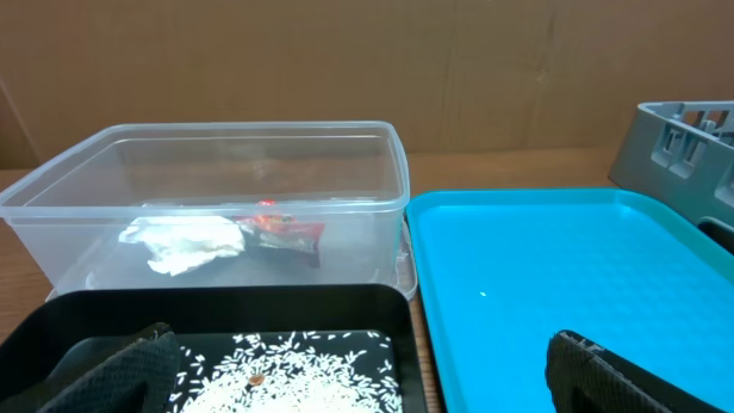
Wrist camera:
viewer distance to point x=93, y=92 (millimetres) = 552
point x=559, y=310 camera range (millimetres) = 323
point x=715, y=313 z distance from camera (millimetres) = 319
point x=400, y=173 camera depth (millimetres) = 322
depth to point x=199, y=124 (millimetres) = 430
